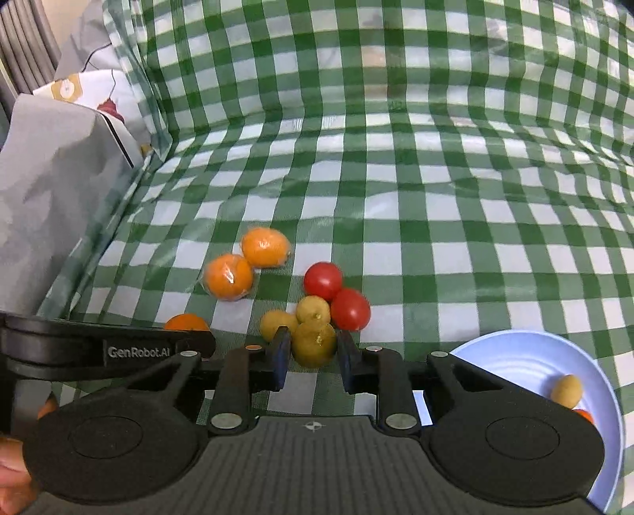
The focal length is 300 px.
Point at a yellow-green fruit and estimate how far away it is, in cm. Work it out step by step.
Location: (313, 346)
Edge pixels: (314, 320), (314, 367)
Apparent span = 367 - 320 = 47 px
Real span ~ 2.3 cm
Distance = focal length * real span / apparent span = 300 * 2.3 / 47 = 14.7 cm
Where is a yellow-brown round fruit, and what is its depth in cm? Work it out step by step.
Location: (311, 308)
Edge pixels: (296, 309), (329, 309)
Apparent span = 329 - 296 = 33 px
Real span ~ 2.5 cm
Distance = focal length * real span / apparent span = 300 * 2.5 / 33 = 22.7 cm
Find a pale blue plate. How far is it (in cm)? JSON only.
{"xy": [531, 360], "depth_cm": 16.2}
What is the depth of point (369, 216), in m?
0.272
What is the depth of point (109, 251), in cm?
29.0
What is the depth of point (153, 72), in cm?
34.6
